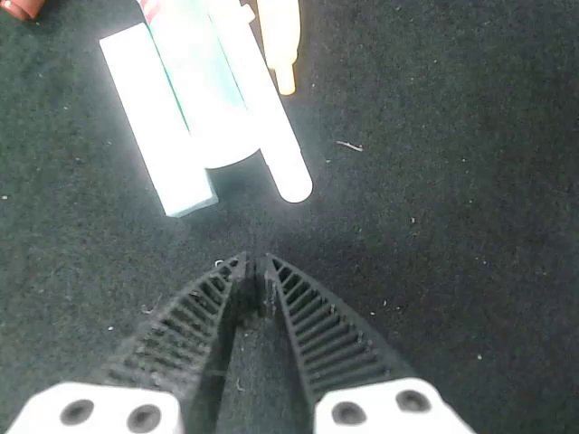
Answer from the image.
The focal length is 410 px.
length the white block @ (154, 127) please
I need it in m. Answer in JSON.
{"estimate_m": 0.072}
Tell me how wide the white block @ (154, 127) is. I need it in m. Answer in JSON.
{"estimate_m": 0.018}
